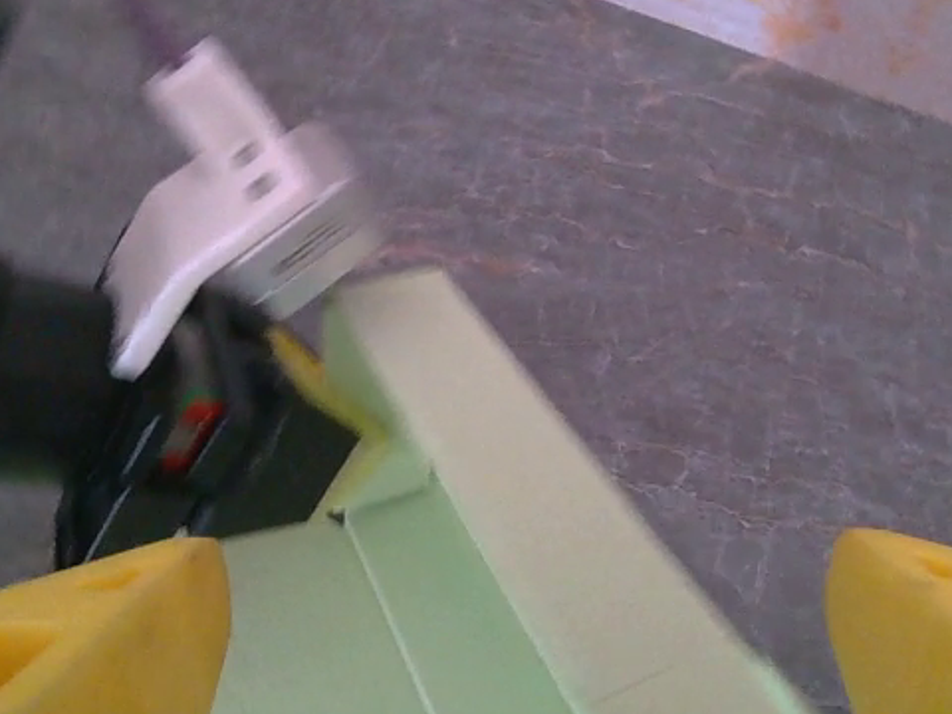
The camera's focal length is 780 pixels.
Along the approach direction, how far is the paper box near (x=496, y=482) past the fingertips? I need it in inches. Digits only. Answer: 2.6
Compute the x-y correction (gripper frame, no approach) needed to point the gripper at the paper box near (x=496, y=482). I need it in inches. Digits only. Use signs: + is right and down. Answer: -0.3, 1.8
